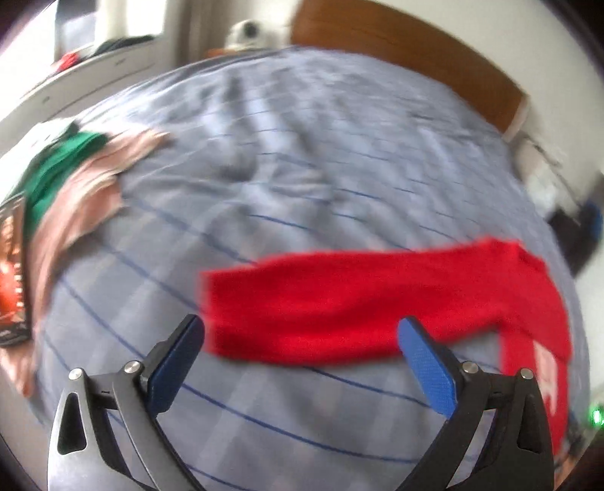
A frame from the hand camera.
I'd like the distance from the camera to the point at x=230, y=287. 15.5 cm
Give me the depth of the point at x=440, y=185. 34.5 cm
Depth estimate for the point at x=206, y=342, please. 12.9 cm
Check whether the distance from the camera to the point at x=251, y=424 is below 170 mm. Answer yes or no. yes
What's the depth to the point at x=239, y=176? 23.6 cm
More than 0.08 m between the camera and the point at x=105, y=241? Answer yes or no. yes
